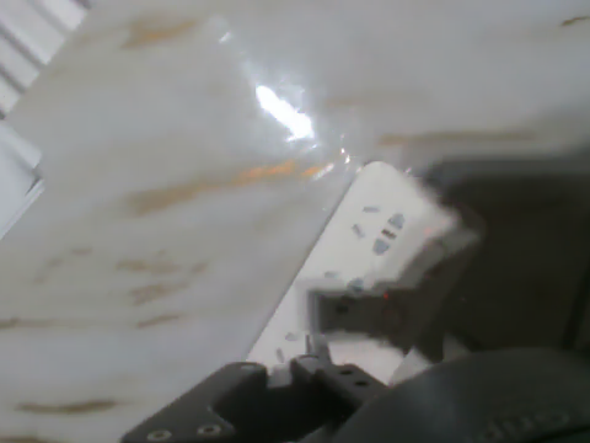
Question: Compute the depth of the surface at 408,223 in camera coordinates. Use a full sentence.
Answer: From the lens, the surface at 408,223 is about 0.289 meters away.

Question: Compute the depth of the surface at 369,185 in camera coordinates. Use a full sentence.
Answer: From the lens, the surface at 369,185 is about 0.285 meters away.

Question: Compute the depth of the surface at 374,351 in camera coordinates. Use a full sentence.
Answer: From the lens, the surface at 374,351 is about 0.299 meters away.

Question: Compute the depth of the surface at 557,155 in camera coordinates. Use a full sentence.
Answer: From the lens, the surface at 557,155 is about 0.301 meters away.

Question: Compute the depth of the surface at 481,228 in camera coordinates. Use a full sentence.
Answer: From the lens, the surface at 481,228 is about 0.310 meters away.

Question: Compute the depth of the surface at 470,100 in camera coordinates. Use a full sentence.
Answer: From the lens, the surface at 470,100 is about 0.300 meters away.

